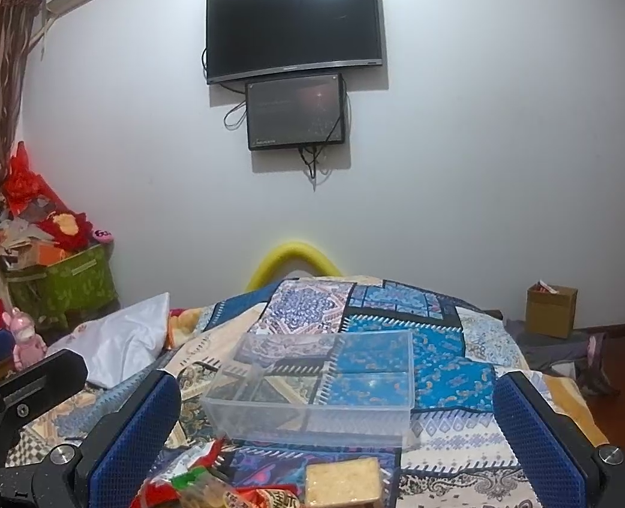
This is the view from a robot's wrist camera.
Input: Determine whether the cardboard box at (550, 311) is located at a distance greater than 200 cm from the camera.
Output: no
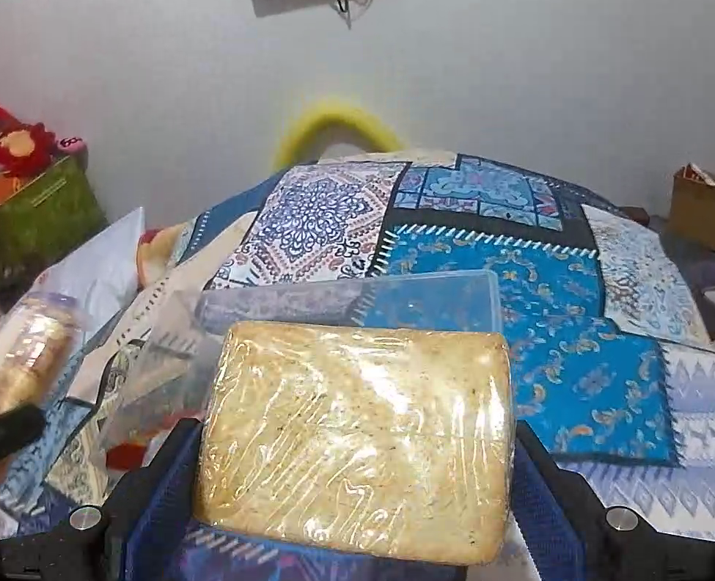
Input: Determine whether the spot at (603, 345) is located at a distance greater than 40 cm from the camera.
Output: no
